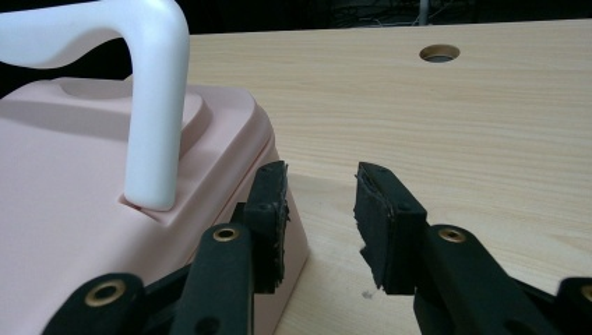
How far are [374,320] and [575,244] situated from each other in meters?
0.148

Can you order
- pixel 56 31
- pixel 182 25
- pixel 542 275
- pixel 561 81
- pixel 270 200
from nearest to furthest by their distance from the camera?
pixel 270 200
pixel 182 25
pixel 56 31
pixel 542 275
pixel 561 81

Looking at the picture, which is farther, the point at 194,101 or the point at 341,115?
the point at 341,115

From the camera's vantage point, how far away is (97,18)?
12.1 cm

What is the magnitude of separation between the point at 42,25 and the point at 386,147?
0.273 metres

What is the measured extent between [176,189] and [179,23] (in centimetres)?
6.4

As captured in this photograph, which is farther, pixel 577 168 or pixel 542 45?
pixel 542 45

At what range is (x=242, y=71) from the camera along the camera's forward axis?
490 mm

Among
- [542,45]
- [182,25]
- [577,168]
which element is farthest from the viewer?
[542,45]

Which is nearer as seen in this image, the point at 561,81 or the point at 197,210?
the point at 197,210

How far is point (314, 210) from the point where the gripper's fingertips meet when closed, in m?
0.167

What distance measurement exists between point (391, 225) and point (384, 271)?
0.043 feet

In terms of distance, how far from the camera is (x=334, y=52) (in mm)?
469

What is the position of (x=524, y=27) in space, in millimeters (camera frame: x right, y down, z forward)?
(304, -186, 400)

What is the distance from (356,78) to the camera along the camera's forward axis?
1.331 ft

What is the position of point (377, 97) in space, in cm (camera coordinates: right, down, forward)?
(10.0, -8.5, 36.9)

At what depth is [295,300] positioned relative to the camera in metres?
0.224

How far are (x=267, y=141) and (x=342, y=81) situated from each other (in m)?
0.282

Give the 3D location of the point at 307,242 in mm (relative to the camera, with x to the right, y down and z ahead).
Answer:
(10, 63, 255)

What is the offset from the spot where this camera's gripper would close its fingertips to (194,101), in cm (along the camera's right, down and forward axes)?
(-5.8, -3.9, 3.5)

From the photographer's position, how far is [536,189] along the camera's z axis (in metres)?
0.241

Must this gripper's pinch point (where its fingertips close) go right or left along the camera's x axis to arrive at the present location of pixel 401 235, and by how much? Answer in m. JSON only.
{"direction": "right", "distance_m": 0.017}

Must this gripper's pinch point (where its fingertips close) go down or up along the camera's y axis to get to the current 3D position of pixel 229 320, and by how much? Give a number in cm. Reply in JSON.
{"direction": "down", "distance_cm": 1.8}

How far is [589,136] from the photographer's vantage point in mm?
263

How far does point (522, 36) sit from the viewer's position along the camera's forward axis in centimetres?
38.7

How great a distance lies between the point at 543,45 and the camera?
36.5cm

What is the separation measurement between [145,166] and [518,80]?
0.386m
